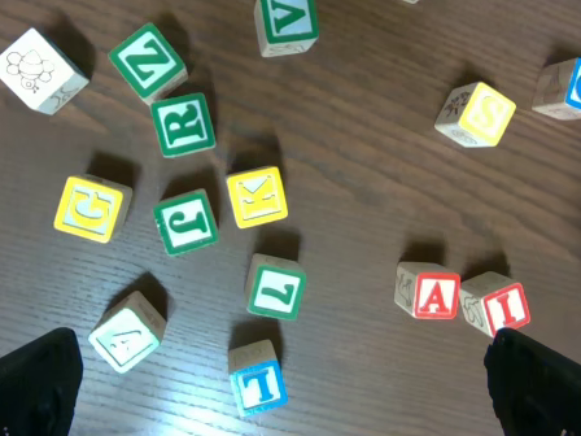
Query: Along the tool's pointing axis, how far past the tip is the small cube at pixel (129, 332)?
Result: roughly 11.0 cm
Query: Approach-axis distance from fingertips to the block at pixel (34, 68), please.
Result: roughly 15.2 cm
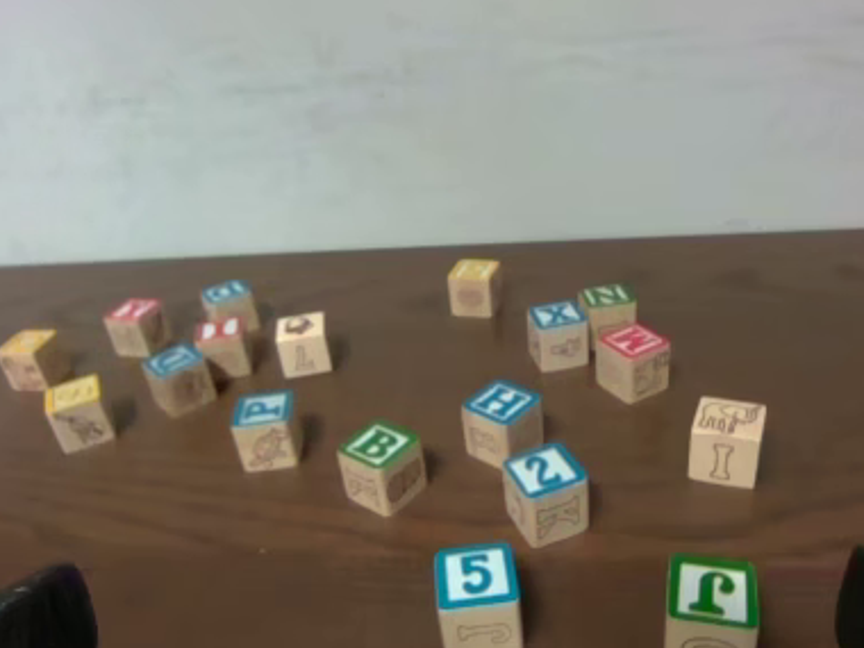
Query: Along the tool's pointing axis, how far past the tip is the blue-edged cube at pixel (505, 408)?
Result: roughly 24.8 cm
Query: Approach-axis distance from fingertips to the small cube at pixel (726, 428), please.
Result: roughly 21.8 cm
